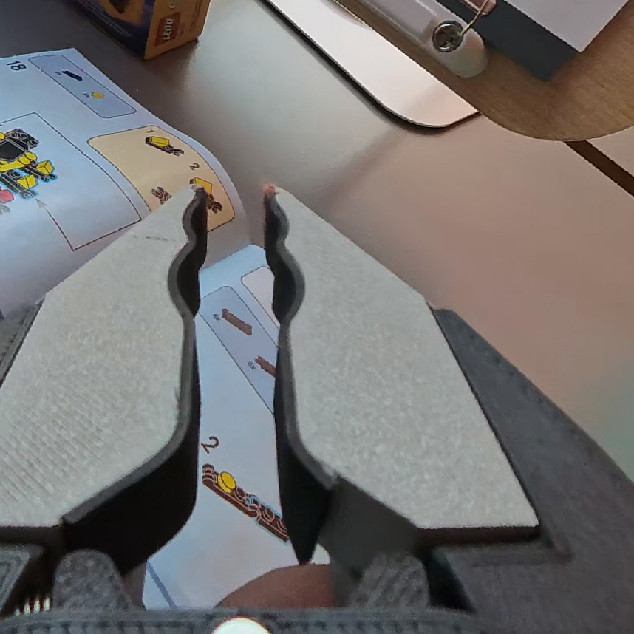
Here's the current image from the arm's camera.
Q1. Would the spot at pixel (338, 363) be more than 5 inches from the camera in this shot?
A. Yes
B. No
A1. B.

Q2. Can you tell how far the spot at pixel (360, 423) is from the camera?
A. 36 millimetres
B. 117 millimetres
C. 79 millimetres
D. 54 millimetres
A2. C.

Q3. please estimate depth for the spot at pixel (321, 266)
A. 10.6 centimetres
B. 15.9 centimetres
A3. A.

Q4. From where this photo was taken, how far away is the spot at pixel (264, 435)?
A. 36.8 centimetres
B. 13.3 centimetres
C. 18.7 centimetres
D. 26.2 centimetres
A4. C.

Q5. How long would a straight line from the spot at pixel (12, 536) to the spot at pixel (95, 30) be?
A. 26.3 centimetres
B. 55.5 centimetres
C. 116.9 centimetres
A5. A.

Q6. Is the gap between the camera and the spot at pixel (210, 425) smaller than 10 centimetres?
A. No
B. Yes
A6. A.

